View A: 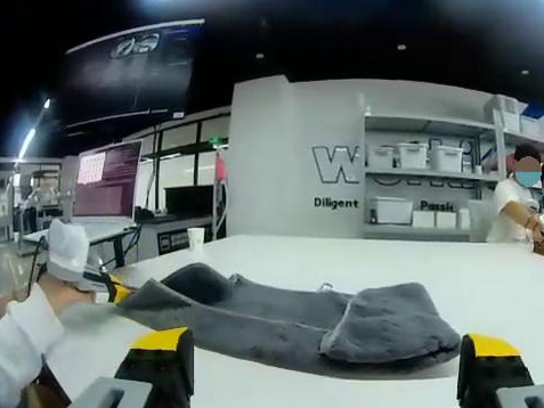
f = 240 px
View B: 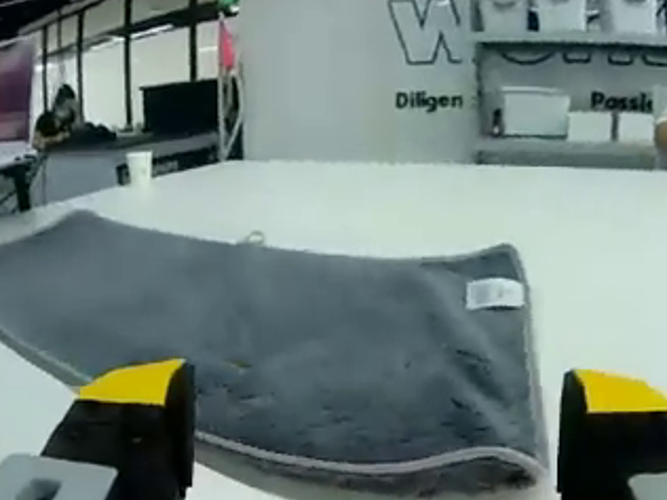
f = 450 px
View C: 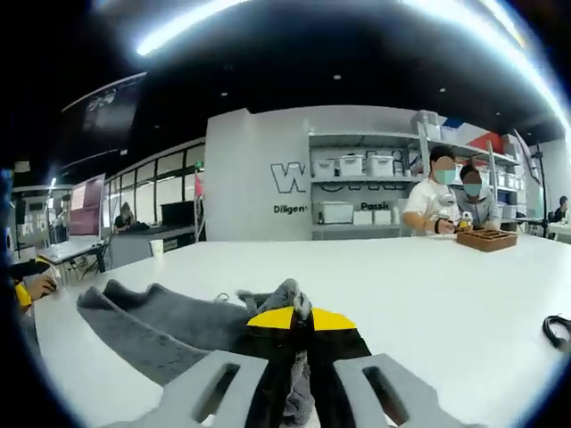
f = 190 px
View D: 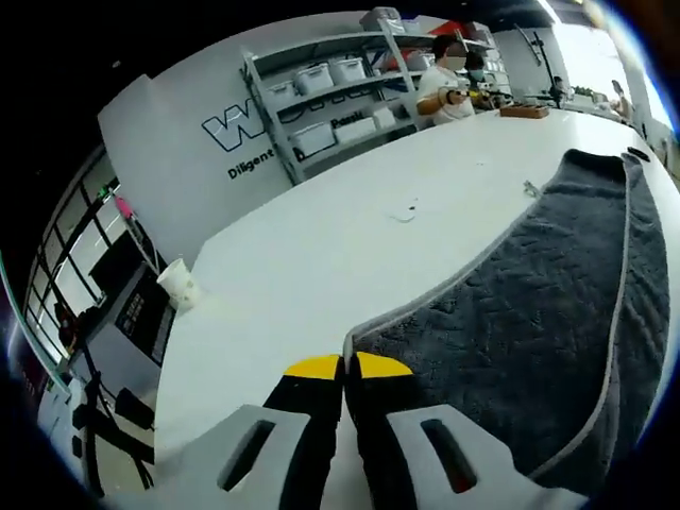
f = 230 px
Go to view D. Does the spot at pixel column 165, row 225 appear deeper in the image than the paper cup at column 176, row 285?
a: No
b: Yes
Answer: b: Yes
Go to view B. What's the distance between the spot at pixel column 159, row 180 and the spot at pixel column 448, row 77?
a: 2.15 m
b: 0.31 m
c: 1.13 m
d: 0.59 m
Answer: a: 2.15 m
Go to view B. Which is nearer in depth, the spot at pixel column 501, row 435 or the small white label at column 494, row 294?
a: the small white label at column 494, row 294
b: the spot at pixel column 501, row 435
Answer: b: the spot at pixel column 501, row 435
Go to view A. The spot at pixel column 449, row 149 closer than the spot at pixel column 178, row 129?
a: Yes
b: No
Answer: a: Yes
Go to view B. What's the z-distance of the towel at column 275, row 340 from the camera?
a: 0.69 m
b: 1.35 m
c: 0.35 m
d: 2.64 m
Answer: c: 0.35 m
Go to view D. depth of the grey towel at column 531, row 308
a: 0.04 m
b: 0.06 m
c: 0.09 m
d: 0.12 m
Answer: d: 0.12 m
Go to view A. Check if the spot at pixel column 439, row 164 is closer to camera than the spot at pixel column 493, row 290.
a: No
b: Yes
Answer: a: No
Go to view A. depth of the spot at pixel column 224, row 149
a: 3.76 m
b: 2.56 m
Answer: a: 3.76 m
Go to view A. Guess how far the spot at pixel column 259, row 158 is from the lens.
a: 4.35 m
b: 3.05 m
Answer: b: 3.05 m
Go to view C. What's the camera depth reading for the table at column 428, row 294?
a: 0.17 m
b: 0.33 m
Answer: b: 0.33 m
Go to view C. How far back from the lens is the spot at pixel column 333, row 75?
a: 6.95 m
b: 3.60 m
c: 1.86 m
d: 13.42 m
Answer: c: 1.86 m
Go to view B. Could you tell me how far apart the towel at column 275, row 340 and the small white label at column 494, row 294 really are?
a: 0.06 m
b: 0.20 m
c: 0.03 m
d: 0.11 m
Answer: b: 0.20 m
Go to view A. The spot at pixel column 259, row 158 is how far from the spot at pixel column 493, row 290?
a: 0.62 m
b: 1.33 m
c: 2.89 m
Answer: c: 2.89 m
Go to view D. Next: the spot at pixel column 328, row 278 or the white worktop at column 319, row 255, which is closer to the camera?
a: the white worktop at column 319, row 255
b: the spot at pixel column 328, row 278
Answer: b: the spot at pixel column 328, row 278
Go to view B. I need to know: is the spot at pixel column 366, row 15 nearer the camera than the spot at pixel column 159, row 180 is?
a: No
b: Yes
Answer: a: No
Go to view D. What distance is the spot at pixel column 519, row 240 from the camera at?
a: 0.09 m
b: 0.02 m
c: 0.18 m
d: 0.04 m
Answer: c: 0.18 m
